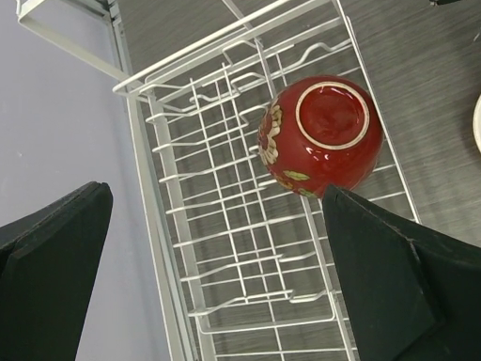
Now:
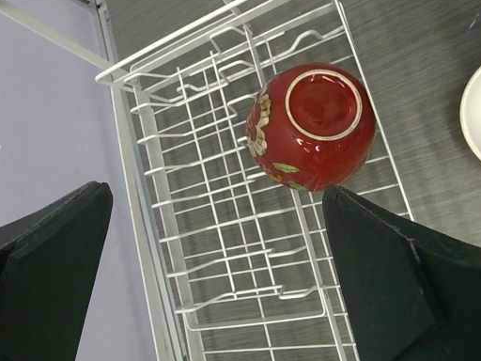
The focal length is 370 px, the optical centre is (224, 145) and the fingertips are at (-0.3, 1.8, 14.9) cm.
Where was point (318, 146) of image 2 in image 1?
[327, 155]
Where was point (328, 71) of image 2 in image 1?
[336, 83]
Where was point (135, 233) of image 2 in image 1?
[150, 239]
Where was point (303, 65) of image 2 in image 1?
[313, 77]
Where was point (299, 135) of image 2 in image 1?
[309, 144]
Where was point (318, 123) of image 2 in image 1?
[328, 133]
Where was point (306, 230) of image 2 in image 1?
[316, 236]
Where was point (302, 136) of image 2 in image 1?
[312, 145]
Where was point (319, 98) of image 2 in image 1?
[328, 108]
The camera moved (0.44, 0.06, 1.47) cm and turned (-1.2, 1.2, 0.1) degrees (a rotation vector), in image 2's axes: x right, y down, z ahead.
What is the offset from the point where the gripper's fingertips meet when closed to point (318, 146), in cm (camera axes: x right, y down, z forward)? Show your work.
In image 1: (327, 155)
Lens distortion: small
Without the rotation = (327, 155) rotated by (1.2, -1.2, -0.1) degrees = (319, 147)
Disparity in x = 319 - 318 = 1 px, too small to triangulate
Depth: about 27.8 cm
Right of the camera = (x - centre x) * depth / focal length = (318 - 224) * 27.8 / 370 = 7.1 cm
Down from the camera = (y - centre y) * depth / focal length = (146 - 145) * 27.8 / 370 = 0.1 cm
From the fingertips = (right, down, depth) - fingertips = (7.1, 0.1, 27.8) - (-0.3, 1.8, 14.9) = (7.4, -1.7, 12.9) cm
Is that point where the fingertips would close? no
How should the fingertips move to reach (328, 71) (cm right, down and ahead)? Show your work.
In image 1: (336, 83)
Lens distortion: small
Without the rotation = (336, 83) rotated by (1.2, -1.2, -0.1) degrees = (328, 75)
Disparity in y = 75 - 71 = 4 px, too small to triangulate
Depth: about 29.0 cm
Right of the camera = (x - centre x) * depth / focal length = (328 - 224) * 29.0 / 370 = 8.2 cm
Down from the camera = (y - centre y) * depth / focal length = (71 - 145) * 29.0 / 370 = -5.8 cm
From the fingertips = (right, down, depth) - fingertips = (8.2, -5.8, 29.0) - (-0.3, 1.8, 14.9) = (8.5, -7.6, 14.1) cm
Is that point where the fingertips would close? no
